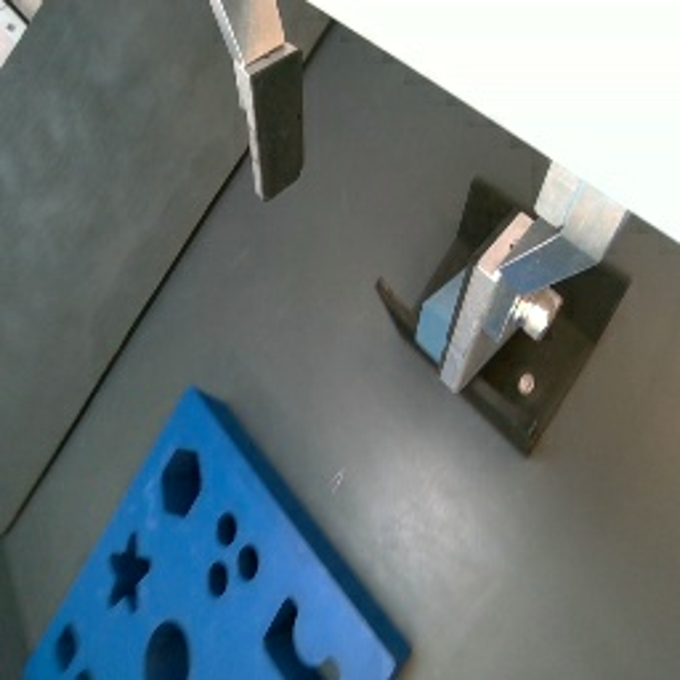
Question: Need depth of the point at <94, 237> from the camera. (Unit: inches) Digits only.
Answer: 17.4

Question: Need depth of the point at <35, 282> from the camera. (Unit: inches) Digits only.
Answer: 17.1

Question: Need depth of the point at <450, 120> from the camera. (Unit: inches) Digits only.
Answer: 15.1

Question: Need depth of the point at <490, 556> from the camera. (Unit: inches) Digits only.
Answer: 11.2

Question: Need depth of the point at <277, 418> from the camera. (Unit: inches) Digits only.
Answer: 14.7

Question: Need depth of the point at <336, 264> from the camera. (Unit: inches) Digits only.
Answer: 15.4

